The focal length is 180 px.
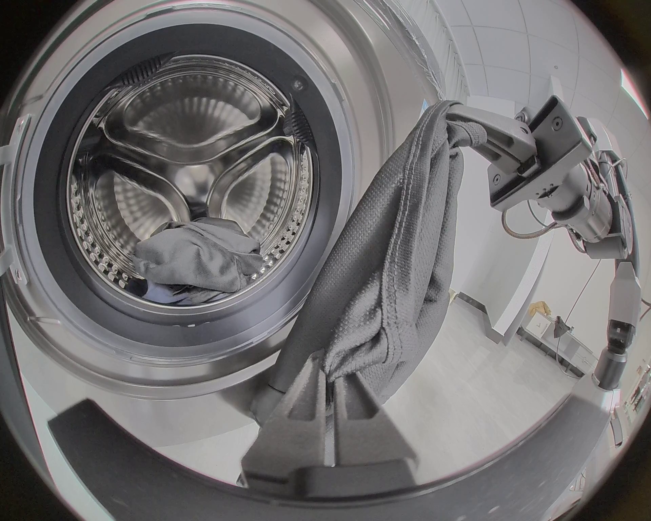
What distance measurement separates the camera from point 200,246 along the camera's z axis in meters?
0.22

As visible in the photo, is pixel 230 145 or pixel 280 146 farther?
pixel 280 146

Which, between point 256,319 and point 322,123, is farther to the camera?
point 256,319

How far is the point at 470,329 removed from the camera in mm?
1196

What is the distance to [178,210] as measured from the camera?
287mm

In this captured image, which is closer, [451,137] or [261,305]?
[451,137]

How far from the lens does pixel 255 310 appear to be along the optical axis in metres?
0.22

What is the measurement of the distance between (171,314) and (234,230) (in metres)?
0.19

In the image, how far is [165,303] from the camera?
18.3cm

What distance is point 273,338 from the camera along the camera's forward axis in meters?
0.22

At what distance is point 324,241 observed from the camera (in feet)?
0.71

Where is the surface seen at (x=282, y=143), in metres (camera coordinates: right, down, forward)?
(-0.105, -0.290, 0.388)

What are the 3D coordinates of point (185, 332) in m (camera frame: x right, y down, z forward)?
(-0.164, 0.086, 0.165)

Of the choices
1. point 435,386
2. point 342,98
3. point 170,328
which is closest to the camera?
point 342,98

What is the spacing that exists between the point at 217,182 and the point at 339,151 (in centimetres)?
29.3

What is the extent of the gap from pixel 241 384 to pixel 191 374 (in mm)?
82

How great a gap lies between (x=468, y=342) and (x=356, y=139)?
1494 millimetres

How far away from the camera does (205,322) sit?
195mm

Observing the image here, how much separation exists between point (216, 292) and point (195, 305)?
0.04 metres

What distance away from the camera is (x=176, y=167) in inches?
10.12

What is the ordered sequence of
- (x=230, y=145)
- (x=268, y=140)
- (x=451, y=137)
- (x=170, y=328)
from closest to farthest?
1. (x=451, y=137)
2. (x=170, y=328)
3. (x=230, y=145)
4. (x=268, y=140)

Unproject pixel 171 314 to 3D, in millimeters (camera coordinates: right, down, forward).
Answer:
(-193, 70, 173)

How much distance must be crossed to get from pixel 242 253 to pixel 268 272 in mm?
74
